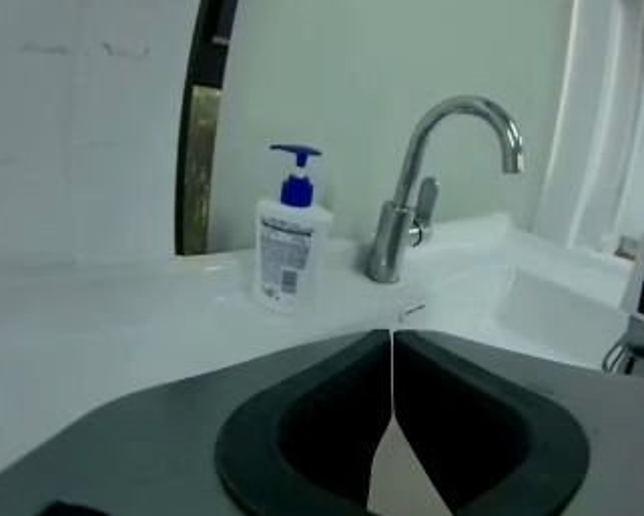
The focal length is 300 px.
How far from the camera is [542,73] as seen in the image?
830 millimetres

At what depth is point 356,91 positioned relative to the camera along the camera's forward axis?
49.1 cm

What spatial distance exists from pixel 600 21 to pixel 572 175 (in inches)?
31.22

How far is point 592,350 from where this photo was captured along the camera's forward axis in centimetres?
44.3

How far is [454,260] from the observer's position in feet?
1.712

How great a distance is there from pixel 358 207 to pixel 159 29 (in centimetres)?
46.9

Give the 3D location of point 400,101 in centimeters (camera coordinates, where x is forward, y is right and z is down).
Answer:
(54.8, 15.4, -31.8)

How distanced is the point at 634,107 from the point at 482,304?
10.109 feet

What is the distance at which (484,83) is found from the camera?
0.667m

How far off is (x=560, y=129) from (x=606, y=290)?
3.410 ft

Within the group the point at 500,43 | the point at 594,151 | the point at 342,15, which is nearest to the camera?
the point at 342,15

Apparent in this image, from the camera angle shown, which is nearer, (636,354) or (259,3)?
(636,354)

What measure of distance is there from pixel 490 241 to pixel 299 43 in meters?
0.585

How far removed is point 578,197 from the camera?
3.590 ft

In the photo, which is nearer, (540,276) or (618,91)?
(540,276)

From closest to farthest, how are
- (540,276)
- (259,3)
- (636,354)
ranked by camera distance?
(636,354) → (259,3) → (540,276)

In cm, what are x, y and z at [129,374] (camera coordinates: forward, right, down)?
(25.0, -16.5, 10.4)

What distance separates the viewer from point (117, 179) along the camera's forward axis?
0.858 ft

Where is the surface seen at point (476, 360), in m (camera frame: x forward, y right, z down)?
(0.083, 0.044, 0.032)

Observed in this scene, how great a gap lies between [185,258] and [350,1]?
479 millimetres

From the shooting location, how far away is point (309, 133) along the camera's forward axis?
487 mm

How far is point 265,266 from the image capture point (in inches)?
12.37

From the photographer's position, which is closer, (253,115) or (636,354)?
(636,354)
